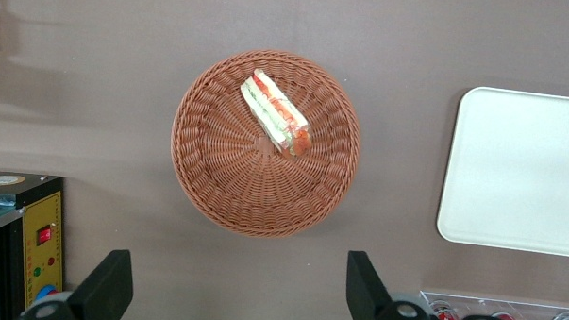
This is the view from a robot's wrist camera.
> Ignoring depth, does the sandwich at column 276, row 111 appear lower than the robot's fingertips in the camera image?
No.
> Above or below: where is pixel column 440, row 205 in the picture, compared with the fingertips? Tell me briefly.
Pixel column 440, row 205 appears above the fingertips in the picture.
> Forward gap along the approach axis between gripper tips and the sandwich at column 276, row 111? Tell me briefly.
The sandwich at column 276, row 111 is 36.8 cm ahead.
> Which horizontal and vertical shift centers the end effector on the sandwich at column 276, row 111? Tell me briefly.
Just 2.3 cm right and 3.1 cm up.
